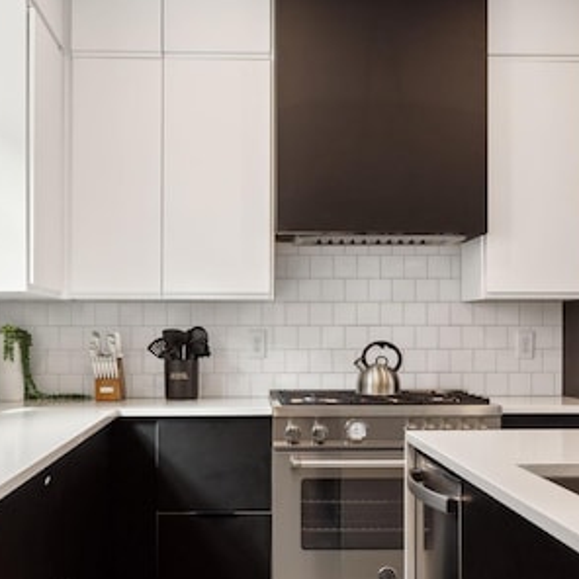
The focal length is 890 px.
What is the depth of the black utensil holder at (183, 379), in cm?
374.6
